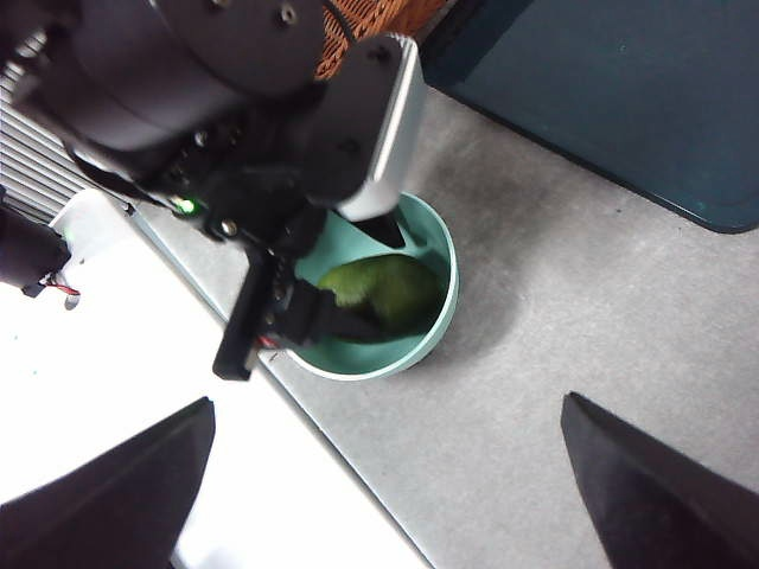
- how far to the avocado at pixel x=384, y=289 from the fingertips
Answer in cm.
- Around 18.4 centimetres to the avocado at pixel x=384, y=289.
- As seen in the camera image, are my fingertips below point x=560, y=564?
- No.
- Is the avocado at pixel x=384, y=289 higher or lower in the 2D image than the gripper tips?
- The avocado at pixel x=384, y=289 is higher in the 2D image.
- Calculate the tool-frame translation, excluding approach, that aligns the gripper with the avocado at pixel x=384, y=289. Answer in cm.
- It's 0.3 centimetres to the left and 4.2 centimetres down.
